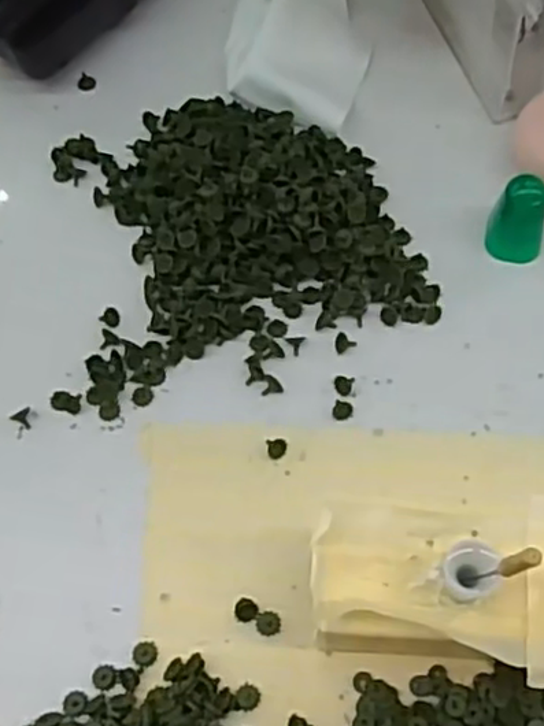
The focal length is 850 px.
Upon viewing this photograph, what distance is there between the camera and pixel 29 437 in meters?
0.290

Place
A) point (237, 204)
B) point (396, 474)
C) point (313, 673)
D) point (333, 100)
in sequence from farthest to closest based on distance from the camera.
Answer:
point (333, 100)
point (237, 204)
point (396, 474)
point (313, 673)

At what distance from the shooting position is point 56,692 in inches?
9.86

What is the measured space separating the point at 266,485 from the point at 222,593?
0.037 meters

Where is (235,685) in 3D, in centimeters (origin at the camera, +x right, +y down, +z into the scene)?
(-1.1, 9.4, 24.7)

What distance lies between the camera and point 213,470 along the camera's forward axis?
0.279 meters

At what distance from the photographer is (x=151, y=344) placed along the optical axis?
299 millimetres

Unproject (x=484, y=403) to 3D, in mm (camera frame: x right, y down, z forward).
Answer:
(72, 14, 283)

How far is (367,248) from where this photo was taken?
298 millimetres

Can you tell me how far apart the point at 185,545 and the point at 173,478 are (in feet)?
0.075

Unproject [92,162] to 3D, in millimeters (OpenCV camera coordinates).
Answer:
(-70, -78, 339)

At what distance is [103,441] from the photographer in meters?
0.287

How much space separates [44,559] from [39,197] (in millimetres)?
141

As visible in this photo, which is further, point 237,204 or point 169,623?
point 237,204

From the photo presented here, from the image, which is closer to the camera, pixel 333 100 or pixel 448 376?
pixel 448 376

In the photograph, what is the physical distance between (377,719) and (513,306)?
14.6 cm

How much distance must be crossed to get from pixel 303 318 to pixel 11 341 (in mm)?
103

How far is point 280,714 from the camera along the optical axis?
0.800ft

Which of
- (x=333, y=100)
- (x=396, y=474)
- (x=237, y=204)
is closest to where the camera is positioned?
(x=396, y=474)

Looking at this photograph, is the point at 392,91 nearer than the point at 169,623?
No

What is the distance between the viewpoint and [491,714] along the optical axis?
0.769ft

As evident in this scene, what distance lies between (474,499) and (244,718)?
3.79 inches

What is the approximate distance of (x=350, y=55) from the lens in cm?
35.1
